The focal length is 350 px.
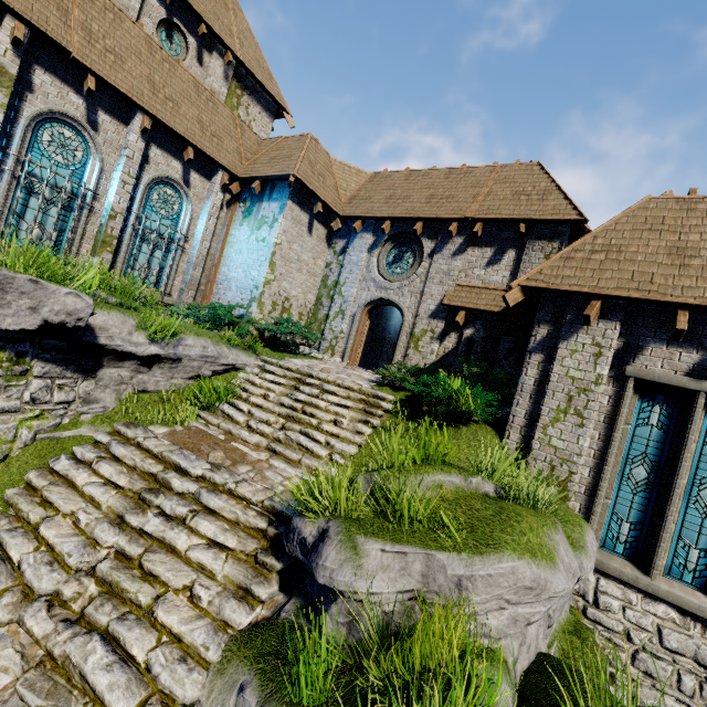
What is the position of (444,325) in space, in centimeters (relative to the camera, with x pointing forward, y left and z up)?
(1217, -314, 97)

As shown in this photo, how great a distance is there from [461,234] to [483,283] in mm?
1929

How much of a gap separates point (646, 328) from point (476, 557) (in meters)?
6.33

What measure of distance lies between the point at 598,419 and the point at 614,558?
8.62 feet

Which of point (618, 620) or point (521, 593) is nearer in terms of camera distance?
point (521, 593)

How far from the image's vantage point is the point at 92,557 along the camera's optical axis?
483 centimetres

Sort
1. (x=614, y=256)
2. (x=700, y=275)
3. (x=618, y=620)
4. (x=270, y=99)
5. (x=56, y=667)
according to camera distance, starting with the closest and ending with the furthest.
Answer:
(x=56, y=667) → (x=618, y=620) → (x=700, y=275) → (x=614, y=256) → (x=270, y=99)

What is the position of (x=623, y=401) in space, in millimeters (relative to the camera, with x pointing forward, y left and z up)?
(6969, -5325, -947)

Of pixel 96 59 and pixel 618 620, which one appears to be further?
pixel 96 59

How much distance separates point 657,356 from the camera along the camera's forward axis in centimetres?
691

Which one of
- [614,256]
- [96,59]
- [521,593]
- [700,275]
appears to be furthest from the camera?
[96,59]

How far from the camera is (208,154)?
1263 cm

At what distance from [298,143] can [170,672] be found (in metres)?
16.4

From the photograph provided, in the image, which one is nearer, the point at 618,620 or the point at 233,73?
the point at 618,620

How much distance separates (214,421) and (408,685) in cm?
659

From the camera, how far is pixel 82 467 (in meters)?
6.31

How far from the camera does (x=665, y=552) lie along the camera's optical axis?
6473mm

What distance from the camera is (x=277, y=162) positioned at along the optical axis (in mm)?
13625

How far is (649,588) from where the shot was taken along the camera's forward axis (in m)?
6.34

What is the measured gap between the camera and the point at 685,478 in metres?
6.49

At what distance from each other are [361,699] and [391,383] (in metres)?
7.93

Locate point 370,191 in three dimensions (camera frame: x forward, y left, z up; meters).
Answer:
(15.49, -0.75, 7.09)

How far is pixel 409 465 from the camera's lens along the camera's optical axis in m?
5.20
